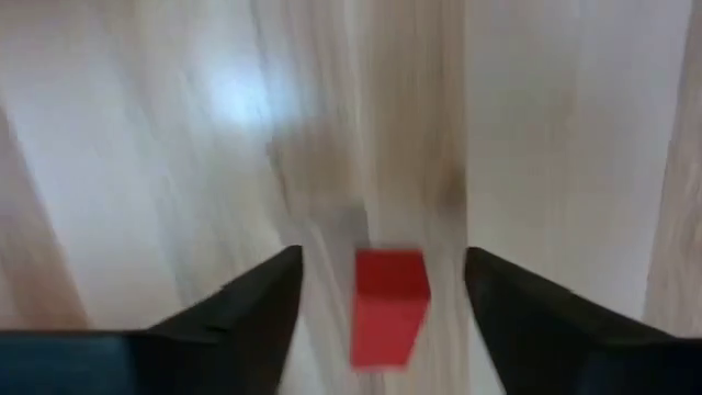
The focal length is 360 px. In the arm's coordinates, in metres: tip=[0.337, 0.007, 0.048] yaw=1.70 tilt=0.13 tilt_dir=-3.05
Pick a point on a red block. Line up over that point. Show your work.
Red block: pixel (386, 296)
Where the gripper would land: (377, 221)
Offset right in the picture ≈ 0.003 m
Offset up in the picture ≈ -0.019 m
Picture right, in the arm's axes = (cos(yaw), sin(yaw)) = (cos(1.70), sin(1.70)) = (-0.129, 0.992)
Picture up, in the arm's axes = (-sin(yaw), cos(yaw)) = (-0.992, -0.129)
Move = offset right · picture right + offset up · picture up = 0.003 · (-0.129, 0.992) + (-0.019) · (-0.992, -0.129) = (0.018, 0.005) m
New position = tip + move = (0.337, 0.007) + (0.018, 0.005) = (0.355, 0.012) m
Length of the move = √(0.018² + 0.005²) = 0.019 m
Lined up before the move (within 0.02 m)? 0.019 < 0.02, so yes
